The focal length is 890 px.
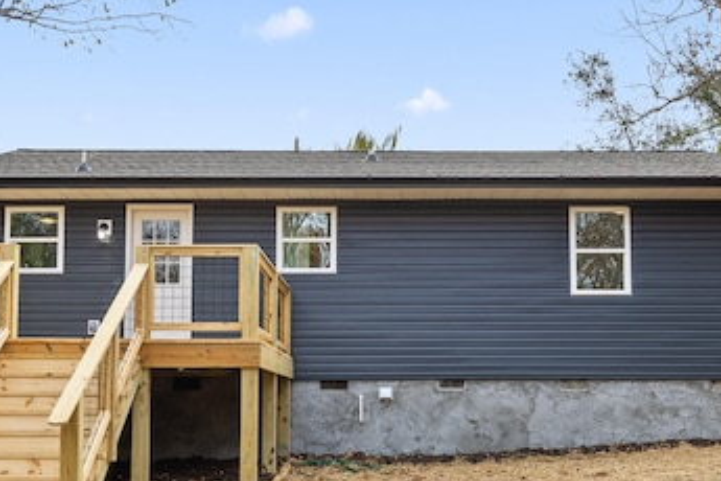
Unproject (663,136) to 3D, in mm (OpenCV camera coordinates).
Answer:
(8045, -2718, 23869)

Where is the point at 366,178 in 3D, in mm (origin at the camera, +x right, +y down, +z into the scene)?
(77, -751, 11083)

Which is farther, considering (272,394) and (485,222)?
(485,222)

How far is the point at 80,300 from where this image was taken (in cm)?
1145

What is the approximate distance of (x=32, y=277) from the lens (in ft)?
37.8

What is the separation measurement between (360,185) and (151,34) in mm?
3297

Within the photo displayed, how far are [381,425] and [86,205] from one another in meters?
4.78

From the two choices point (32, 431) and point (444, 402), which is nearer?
point (32, 431)

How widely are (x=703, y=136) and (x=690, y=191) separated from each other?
1340 centimetres

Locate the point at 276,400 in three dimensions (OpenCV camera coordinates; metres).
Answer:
(-0.97, 1.86, 10.21)

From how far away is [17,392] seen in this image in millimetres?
7644

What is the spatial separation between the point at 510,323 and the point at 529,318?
248mm

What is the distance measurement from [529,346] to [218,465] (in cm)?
423

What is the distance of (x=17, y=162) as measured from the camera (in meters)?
12.6

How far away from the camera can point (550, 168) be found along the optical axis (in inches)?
471

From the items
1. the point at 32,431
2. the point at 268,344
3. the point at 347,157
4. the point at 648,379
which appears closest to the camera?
the point at 32,431

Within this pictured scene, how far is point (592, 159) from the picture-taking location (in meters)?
13.2

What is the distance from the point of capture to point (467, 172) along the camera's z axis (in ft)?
37.8

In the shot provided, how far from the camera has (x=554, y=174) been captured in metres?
11.2

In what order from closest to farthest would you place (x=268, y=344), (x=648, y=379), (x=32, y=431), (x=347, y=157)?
1. (x=32, y=431)
2. (x=268, y=344)
3. (x=648, y=379)
4. (x=347, y=157)

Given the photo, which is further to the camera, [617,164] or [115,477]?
[617,164]

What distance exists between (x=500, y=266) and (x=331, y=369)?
257 centimetres

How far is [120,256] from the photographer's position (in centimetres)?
1152
